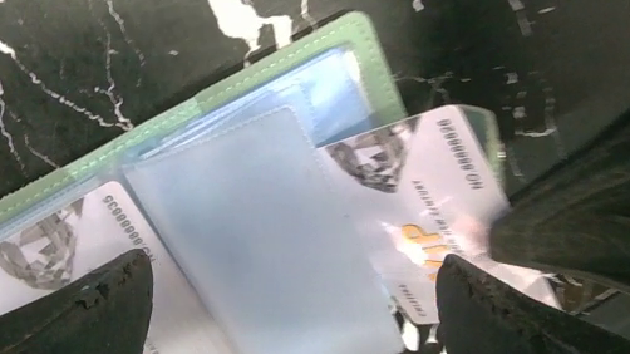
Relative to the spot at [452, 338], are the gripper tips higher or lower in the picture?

higher

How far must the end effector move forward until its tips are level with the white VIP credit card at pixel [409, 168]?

approximately 2.5 cm

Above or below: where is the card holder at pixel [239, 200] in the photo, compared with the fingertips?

above

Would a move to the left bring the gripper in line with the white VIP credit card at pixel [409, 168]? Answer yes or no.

no

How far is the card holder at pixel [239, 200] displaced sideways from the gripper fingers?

1.6 cm to the left

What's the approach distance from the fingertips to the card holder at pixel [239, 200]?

approximately 2.1 cm

